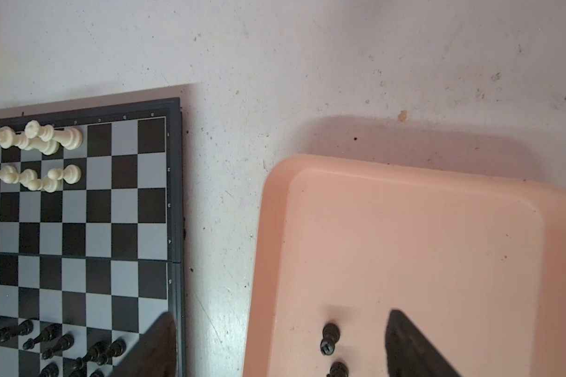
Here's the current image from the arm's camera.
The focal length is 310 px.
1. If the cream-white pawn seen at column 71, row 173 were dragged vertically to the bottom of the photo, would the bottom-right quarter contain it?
no
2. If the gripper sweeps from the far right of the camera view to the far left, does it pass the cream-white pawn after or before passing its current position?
after
